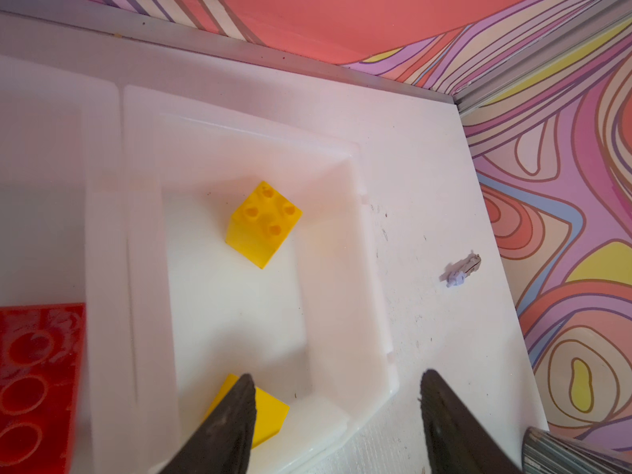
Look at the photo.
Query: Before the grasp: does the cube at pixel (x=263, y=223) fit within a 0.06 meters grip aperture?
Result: Yes.
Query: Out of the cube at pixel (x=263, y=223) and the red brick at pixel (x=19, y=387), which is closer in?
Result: The red brick.
